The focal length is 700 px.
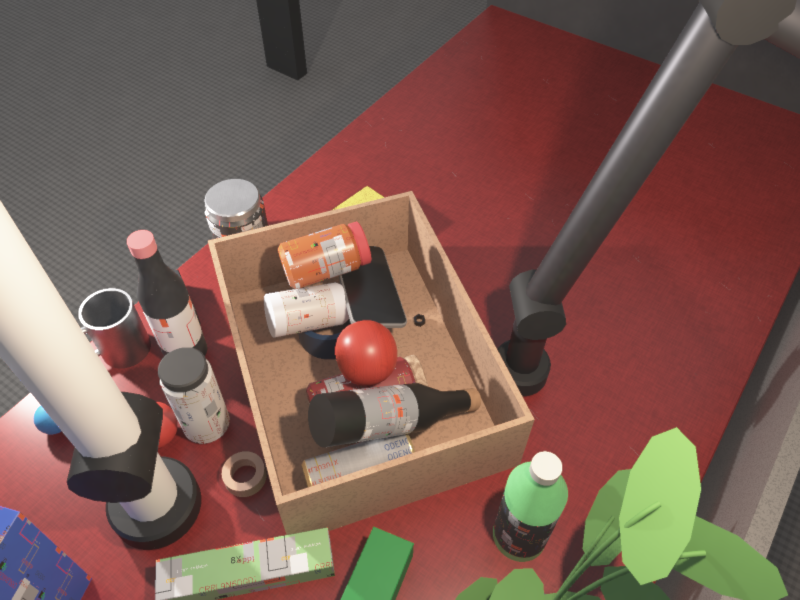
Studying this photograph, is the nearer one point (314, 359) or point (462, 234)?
point (314, 359)

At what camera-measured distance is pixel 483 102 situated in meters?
1.364

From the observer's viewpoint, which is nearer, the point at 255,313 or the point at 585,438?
the point at 585,438

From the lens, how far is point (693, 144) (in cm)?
129.1

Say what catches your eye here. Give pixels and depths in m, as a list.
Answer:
- bottle (164, 298): 0.869 m

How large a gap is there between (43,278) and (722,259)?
977 millimetres

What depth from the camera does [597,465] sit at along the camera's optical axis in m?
0.897

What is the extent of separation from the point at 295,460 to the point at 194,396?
159 mm

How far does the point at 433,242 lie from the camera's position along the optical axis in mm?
972

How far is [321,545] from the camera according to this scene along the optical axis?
796mm

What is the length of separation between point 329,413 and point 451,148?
26.21 inches

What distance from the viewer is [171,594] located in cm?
76.2

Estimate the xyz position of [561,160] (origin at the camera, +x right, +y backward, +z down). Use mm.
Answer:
(289, -1260, -250)

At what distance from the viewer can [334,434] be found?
76.7 centimetres

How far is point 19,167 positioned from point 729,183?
2327 mm

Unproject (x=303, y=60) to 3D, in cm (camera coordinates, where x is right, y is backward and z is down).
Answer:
(-38.4, -280.2, -95.2)

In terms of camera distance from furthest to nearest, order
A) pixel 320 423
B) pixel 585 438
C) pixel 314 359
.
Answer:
pixel 314 359 → pixel 585 438 → pixel 320 423

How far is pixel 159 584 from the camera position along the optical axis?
76.9cm
